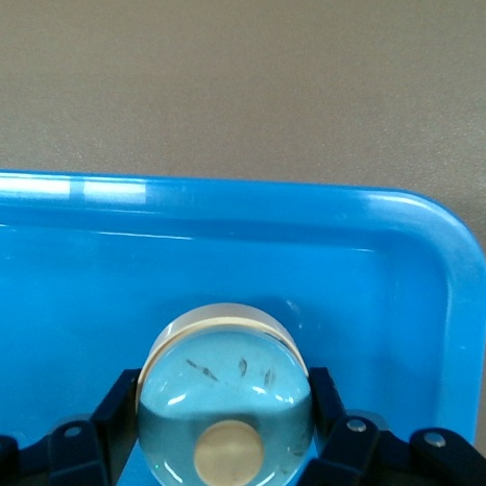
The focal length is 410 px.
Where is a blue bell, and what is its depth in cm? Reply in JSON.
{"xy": [225, 403], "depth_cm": 11.9}
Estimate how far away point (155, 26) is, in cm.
16.8
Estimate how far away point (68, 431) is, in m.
0.110
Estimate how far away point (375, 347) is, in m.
0.166
